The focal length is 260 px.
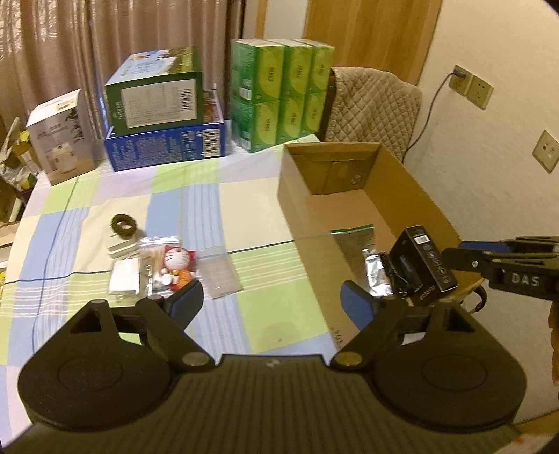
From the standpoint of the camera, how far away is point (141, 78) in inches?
15.61

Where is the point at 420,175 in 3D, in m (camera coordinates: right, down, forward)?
(0.581, -0.181, 0.898)

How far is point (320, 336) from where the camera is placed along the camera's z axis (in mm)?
346

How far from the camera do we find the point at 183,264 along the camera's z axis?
14.47 inches

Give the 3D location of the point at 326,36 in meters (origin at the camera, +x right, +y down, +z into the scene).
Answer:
(0.151, -0.524, 0.592)

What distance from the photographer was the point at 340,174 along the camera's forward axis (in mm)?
512

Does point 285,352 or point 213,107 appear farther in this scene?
point 213,107

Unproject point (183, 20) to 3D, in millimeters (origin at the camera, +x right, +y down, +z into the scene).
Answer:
(-469, -1055, 1006)

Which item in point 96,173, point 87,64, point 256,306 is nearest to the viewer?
point 256,306

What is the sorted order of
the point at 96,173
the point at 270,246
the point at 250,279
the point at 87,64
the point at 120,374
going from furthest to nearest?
the point at 87,64 → the point at 96,173 → the point at 270,246 → the point at 250,279 → the point at 120,374

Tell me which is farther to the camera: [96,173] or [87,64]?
[87,64]

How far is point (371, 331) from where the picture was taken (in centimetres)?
7.2

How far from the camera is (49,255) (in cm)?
36.1

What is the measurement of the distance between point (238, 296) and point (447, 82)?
92.5 cm

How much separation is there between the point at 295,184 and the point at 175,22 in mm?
1285

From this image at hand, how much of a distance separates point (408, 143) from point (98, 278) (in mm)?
1069

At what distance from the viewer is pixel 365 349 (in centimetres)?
6.4

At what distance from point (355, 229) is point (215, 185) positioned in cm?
29.3

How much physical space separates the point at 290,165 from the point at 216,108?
29.7 cm

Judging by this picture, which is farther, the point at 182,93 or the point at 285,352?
the point at 182,93

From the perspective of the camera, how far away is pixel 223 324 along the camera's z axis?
1.135 ft

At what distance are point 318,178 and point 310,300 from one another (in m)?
0.24

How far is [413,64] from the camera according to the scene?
2.332 ft
